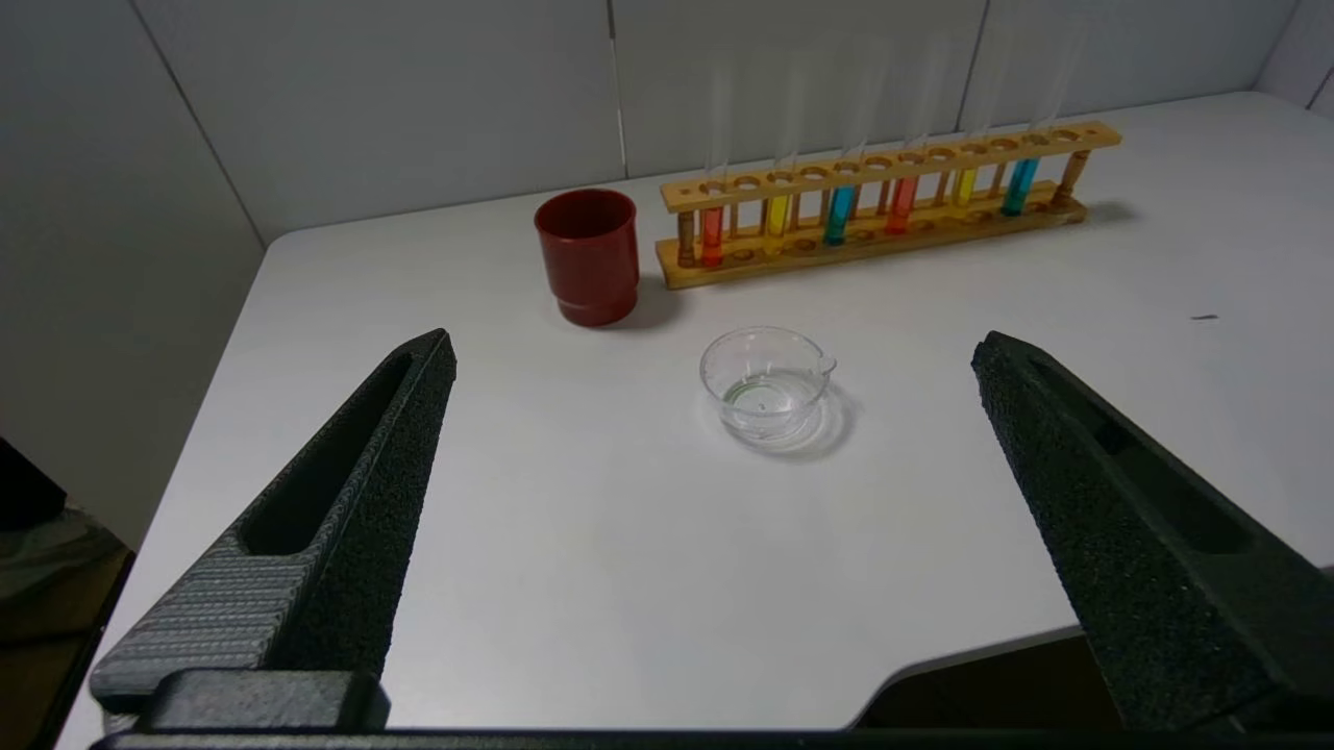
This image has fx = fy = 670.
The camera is 14in above the table.
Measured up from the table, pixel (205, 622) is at 12in.
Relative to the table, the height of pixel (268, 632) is 12in.
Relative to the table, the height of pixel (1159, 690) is 11in.
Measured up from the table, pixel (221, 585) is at 12in.
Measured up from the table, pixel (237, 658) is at 12in.
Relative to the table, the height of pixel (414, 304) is 0in.
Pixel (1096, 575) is 11in above the table.
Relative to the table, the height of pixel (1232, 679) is 11in.
